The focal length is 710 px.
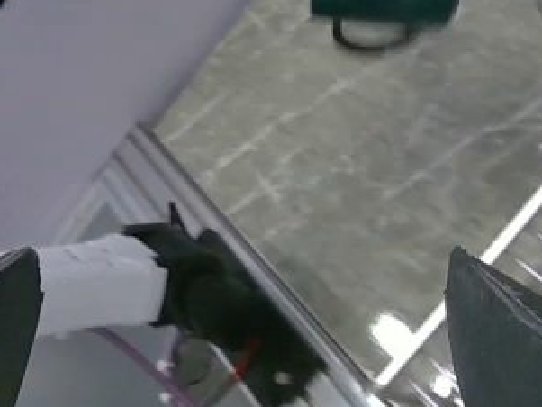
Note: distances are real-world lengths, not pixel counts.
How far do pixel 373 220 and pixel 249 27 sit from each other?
11.68 inches

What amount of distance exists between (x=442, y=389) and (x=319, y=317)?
129mm

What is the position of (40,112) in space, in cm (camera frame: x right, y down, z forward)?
(-25.3, -10.0, 76.9)

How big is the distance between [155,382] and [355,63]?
37.7 centimetres

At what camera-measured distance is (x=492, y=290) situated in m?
0.119

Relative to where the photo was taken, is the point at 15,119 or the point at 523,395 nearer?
the point at 523,395

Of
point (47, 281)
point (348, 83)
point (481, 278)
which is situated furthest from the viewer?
point (348, 83)

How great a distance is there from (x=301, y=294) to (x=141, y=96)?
0.329m

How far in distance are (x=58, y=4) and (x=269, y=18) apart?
227 mm

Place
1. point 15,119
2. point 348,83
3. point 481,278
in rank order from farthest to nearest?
point 15,119 > point 348,83 > point 481,278

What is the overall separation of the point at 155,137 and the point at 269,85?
0.164 metres

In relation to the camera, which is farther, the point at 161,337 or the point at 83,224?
the point at 83,224

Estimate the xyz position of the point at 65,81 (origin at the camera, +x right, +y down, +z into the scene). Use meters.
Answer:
(-0.224, -0.132, 0.764)

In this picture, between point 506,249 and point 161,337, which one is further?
point 161,337

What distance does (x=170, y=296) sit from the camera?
1.842 feet

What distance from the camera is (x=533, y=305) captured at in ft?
0.363

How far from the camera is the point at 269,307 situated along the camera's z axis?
0.659 m

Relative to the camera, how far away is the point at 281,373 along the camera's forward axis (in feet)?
2.072

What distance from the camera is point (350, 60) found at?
0.703 meters

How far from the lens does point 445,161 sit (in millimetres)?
611

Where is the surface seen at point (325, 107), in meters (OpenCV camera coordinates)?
(0.053, -0.096, 0.704)

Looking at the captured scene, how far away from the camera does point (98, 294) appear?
1.691 ft

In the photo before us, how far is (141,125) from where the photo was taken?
84.9cm
